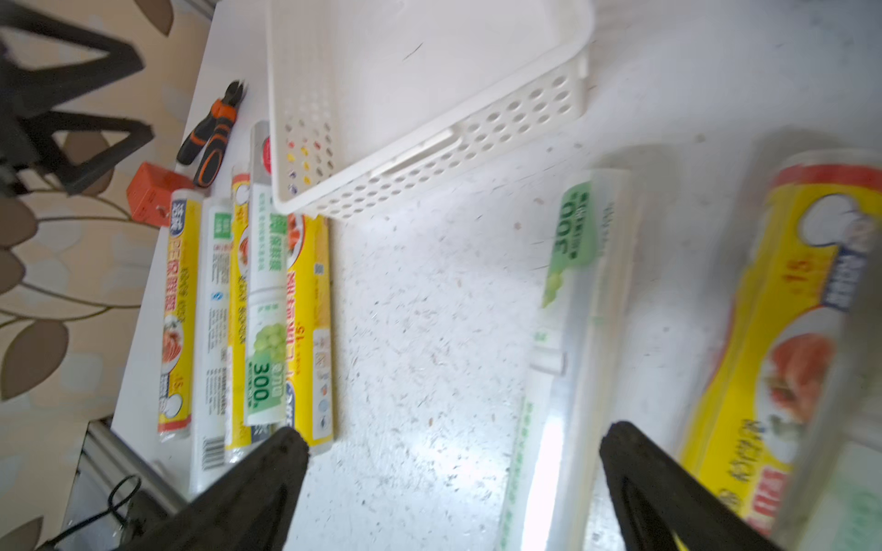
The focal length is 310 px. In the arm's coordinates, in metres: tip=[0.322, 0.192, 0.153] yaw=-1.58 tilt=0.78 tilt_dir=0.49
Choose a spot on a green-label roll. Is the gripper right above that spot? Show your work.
Green-label roll: at (573, 310)
Going straight down, the gripper lands at: (521, 394)
Gap right in the image ≈ 0.034 m
Gap up in the image ≈ 0.047 m
Image right, in the arm's axes = (cos(yaw), sin(yaw)) = (cos(-1.58), sin(-1.58)) = (-0.009, -1.000)
Image up, in the arm's axes = (-sin(yaw), cos(yaw)) = (1.000, -0.009)
Move = gap right * image right + gap up * image up = 0.034 * (-0.009, -1.000) + 0.047 * (1.000, -0.009) = (0.047, -0.034) m
Target = tip + move = (0.322, 0.192) + (0.047, -0.034) = (0.369, 0.158) m
Length of the move = sqrt(0.047^2 + (-0.034)^2) = 0.058 m
Lined up (within 0.02 m)? 0.058 >= 0.02, so no
